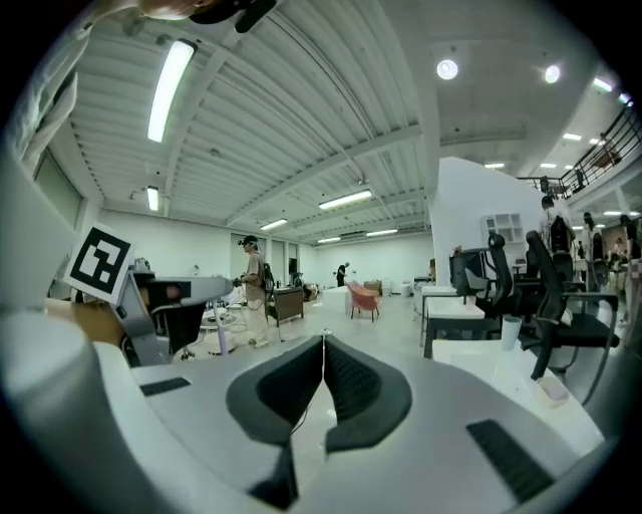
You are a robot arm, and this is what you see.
the spot at 295,194 camera depth = 10.6ft
the spot at 308,225 distance from viewpoint = 16.7ft
the spot at 440,294 distance to camera = 5.4ft
the spot at 217,227 distance from lens = 14.7ft
the spot at 289,166 camera range = 7.5ft
viewer distance to the spot at 257,230 = 16.9ft
